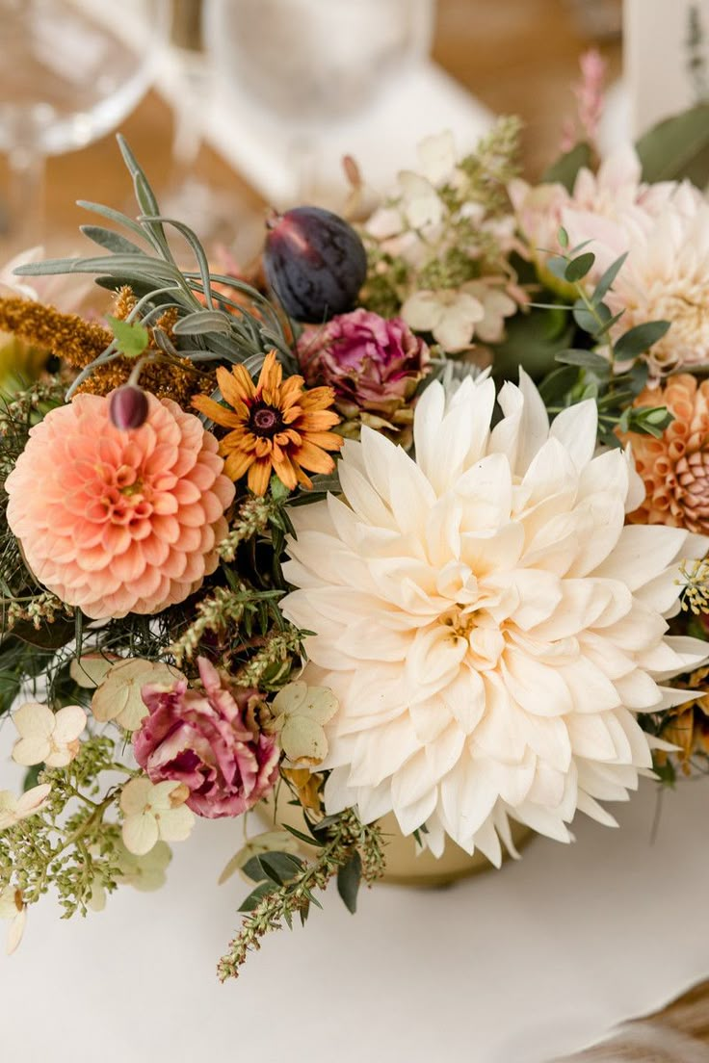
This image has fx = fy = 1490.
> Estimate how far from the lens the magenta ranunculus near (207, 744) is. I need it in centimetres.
Depth: 54.5 cm.
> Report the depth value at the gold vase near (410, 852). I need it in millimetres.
It's about 664 mm away.
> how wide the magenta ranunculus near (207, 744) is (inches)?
Looks like 2.3 in.
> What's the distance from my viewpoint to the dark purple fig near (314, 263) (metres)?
I'd say 0.629 m.
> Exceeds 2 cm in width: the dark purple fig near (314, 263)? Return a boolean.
true
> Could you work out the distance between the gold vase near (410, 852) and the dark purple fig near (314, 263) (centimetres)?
It comes to 26.3 cm.
